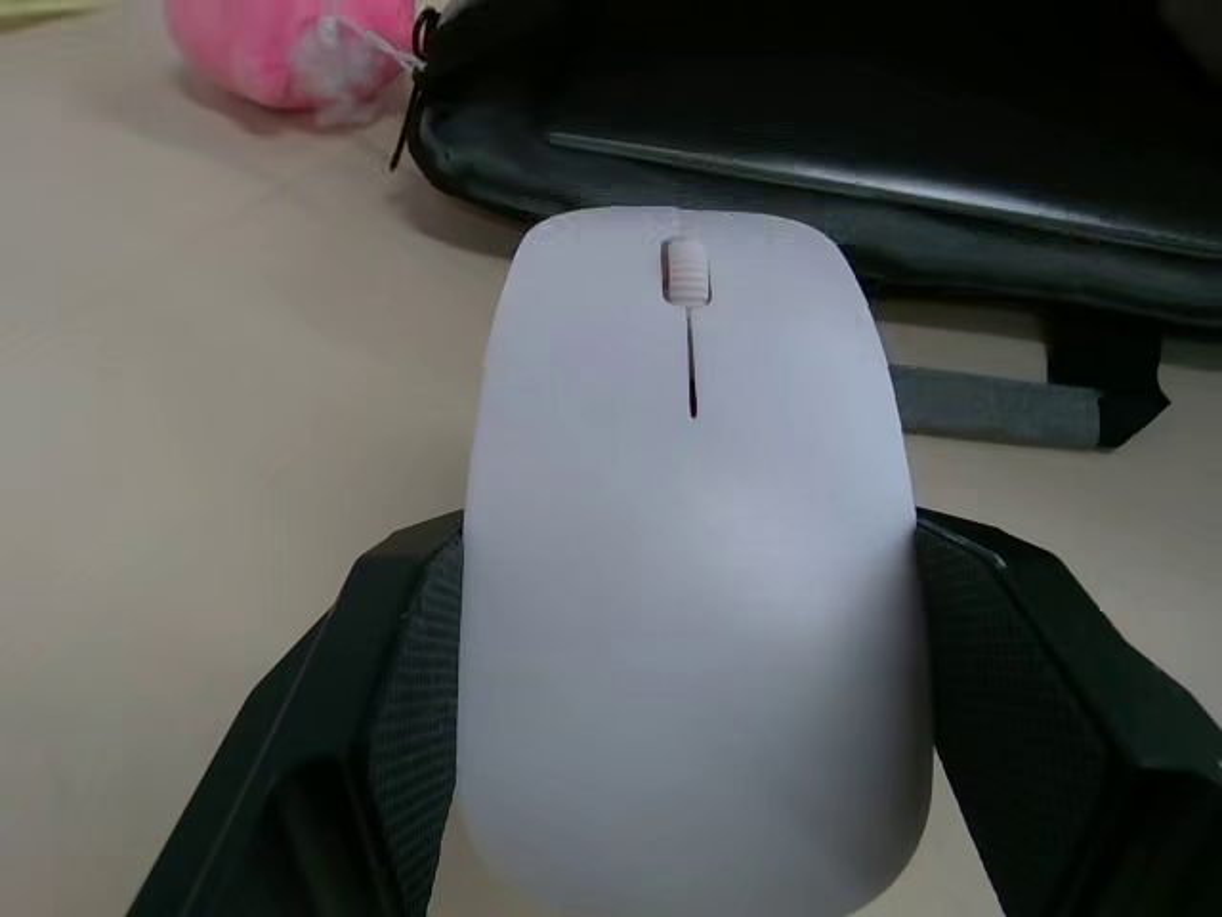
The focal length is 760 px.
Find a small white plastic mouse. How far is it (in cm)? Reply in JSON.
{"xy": [694, 679], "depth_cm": 7.9}
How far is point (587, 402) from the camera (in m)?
0.093
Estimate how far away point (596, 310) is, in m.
0.102
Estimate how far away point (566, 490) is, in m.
0.087
